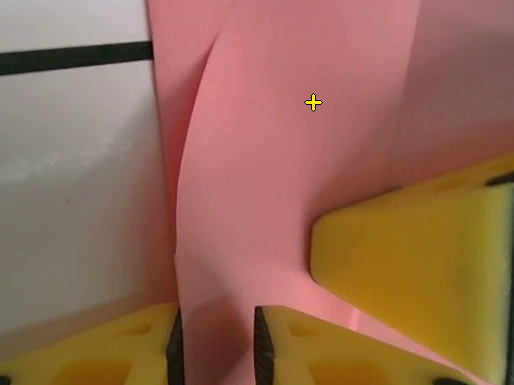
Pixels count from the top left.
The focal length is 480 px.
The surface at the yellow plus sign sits 6 cm from the gripper's fingertips.
